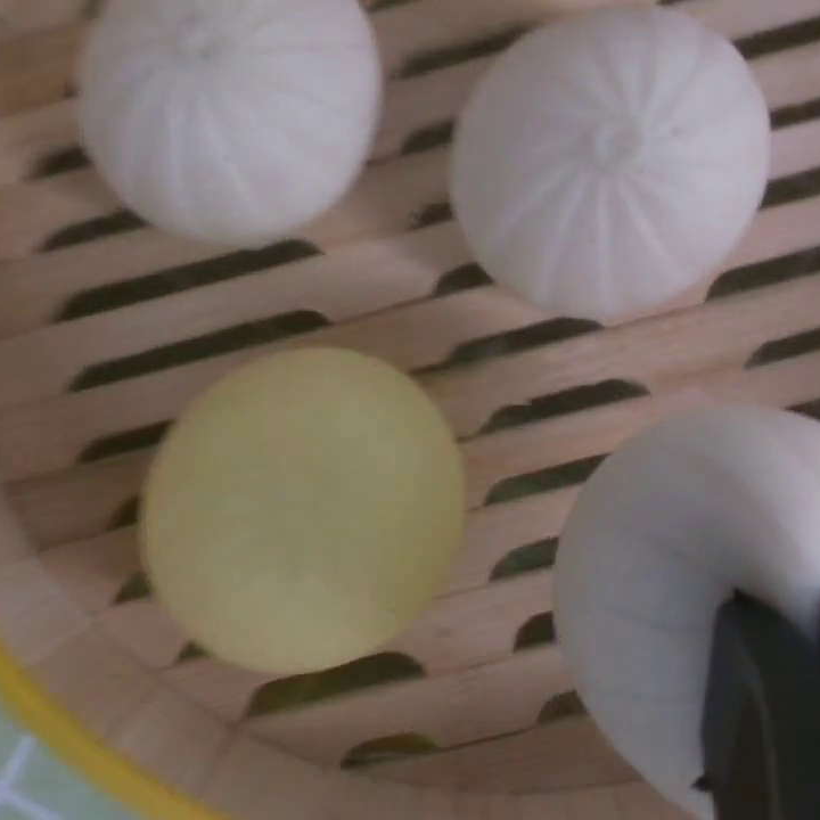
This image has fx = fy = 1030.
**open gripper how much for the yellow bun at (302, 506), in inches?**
roughly 2.3 inches

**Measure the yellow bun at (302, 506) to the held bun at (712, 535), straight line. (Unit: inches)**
roughly 2.9 inches

